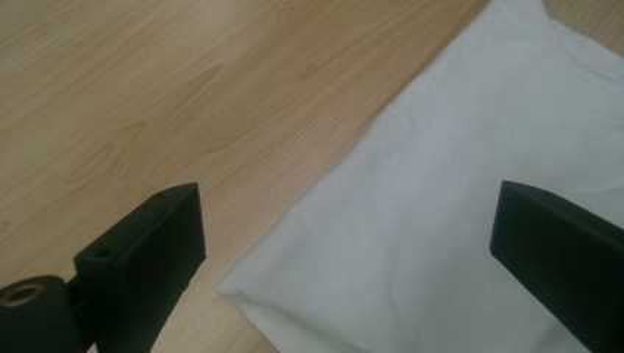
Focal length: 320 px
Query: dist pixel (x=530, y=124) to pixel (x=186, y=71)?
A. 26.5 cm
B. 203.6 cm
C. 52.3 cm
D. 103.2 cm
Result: A.
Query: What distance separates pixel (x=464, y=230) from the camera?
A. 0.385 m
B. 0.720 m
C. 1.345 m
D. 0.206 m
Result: D.
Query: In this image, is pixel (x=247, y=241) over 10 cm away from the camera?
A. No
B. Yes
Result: B.
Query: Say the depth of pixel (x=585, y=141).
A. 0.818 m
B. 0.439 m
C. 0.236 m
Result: C.
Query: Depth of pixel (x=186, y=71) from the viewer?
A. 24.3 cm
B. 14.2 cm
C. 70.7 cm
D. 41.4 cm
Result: A.
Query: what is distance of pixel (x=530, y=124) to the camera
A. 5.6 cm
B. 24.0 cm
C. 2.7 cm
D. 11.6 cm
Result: B.
